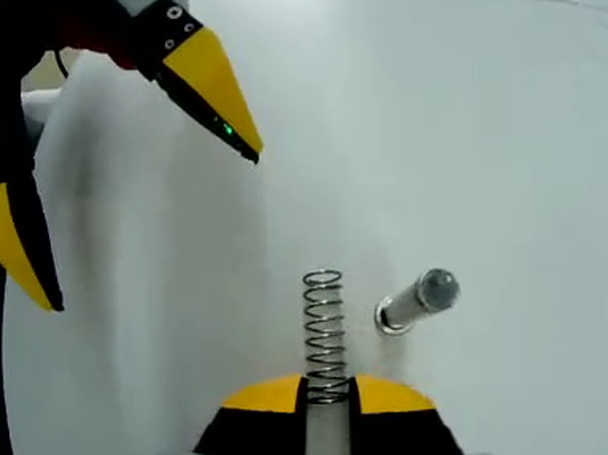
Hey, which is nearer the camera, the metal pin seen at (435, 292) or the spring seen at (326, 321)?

The metal pin, I think.

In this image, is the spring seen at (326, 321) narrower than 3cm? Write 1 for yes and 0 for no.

1

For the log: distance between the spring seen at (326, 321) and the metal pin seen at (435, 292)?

Around 0.064m, point to point.

